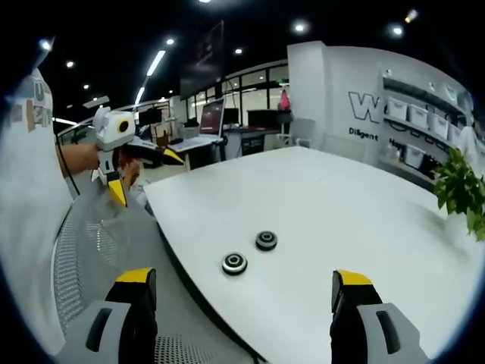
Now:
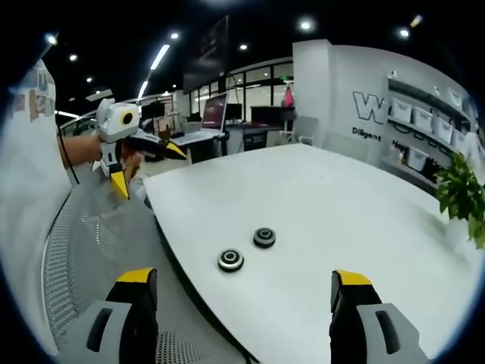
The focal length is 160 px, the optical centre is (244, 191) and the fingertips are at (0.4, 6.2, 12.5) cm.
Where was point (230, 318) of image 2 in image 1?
[234, 320]
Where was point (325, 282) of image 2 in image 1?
[326, 284]
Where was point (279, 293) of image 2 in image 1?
[282, 294]
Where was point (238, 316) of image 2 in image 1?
[243, 317]
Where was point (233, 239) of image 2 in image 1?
[235, 243]
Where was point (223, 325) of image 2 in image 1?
[229, 326]
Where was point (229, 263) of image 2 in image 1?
[233, 266]
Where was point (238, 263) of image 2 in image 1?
[242, 266]
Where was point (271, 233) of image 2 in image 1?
[273, 236]
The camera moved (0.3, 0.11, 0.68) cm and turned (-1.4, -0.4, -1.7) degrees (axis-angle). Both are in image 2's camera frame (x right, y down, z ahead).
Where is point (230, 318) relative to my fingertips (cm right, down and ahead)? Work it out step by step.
In image 1: (234, 320)
Lens distortion: too large to triangulate
Estimated depth ≈ 16.8 cm
Right of the camera ≈ -1.9 cm
Down from the camera ≈ 17.3 cm
Offset = (right, down, depth) - fingertips = (-1.9, 17.3, 16.8) - (0.4, 6.2, 12.5) = (-2.3, 11.1, 4.3) cm
Between the fingers? no
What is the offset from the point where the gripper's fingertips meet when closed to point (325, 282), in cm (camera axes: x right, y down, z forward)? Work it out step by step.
In image 1: (326, 284)
Lens distortion: too large to triangulate
Estimated depth ≈ 21.2 cm
Right of the camera ≈ 13.5 cm
Down from the camera ≈ 15.2 cm
Offset = (right, down, depth) - fingertips = (13.5, 15.2, 21.2) - (0.4, 6.2, 12.5) = (13.1, 9.0, 8.7) cm
Between the fingers? no
